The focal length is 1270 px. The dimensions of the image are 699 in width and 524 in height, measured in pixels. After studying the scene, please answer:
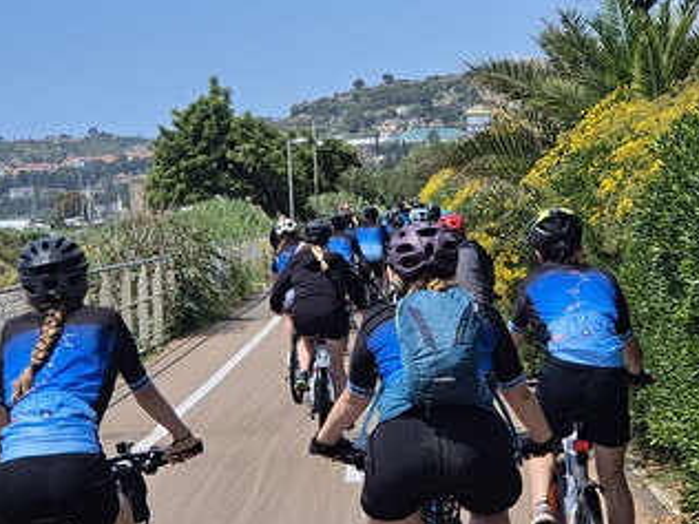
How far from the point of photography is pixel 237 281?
99.9ft

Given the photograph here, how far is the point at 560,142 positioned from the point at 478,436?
1474 cm

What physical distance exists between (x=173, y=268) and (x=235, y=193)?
54.5 meters

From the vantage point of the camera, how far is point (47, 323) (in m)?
4.50

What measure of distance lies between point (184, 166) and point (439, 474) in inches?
2882

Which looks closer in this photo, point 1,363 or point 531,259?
point 1,363

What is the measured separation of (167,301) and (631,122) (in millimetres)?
10043

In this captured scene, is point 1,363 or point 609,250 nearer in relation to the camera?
point 1,363

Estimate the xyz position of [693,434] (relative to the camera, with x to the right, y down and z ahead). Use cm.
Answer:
(207, 104, 760)

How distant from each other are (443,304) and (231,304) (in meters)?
24.7

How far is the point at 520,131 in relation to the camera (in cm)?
2339

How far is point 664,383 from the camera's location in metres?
8.94

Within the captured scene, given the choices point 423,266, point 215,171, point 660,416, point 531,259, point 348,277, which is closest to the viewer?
point 423,266

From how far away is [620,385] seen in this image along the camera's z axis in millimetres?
5994

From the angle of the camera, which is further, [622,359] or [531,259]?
[531,259]

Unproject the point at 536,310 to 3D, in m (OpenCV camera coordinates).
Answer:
(0.91, 0.24, 6.19)

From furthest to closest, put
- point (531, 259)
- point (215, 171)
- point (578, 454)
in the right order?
1. point (215, 171)
2. point (531, 259)
3. point (578, 454)

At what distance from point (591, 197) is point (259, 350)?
7566 millimetres

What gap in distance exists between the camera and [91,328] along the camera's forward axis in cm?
452

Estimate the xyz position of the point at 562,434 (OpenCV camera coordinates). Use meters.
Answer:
(1.01, 0.82, 5.99)

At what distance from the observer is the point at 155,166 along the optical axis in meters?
78.8

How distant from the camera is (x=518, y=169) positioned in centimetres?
2297

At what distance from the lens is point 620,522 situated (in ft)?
19.7
